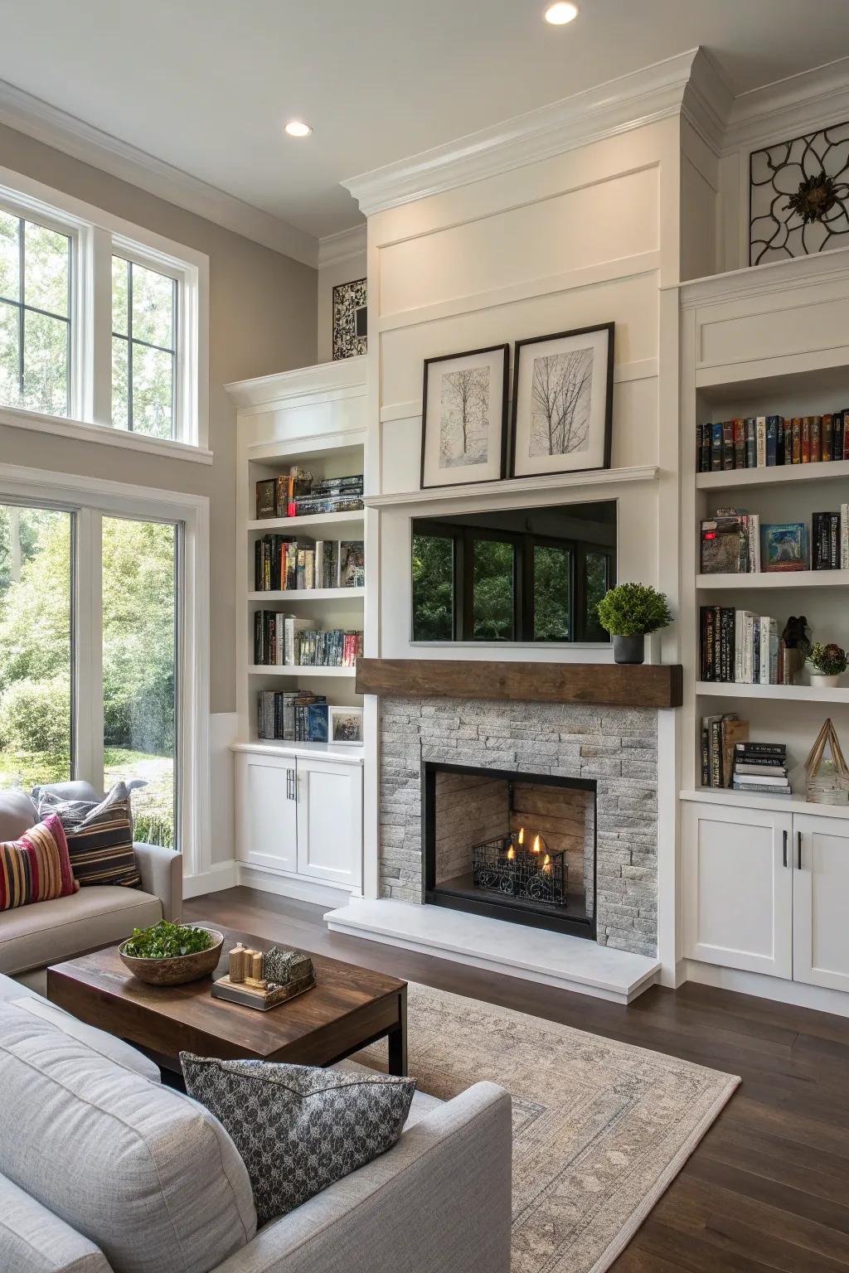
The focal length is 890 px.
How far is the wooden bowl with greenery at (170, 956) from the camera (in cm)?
248.2
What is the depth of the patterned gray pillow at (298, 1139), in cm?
133.7
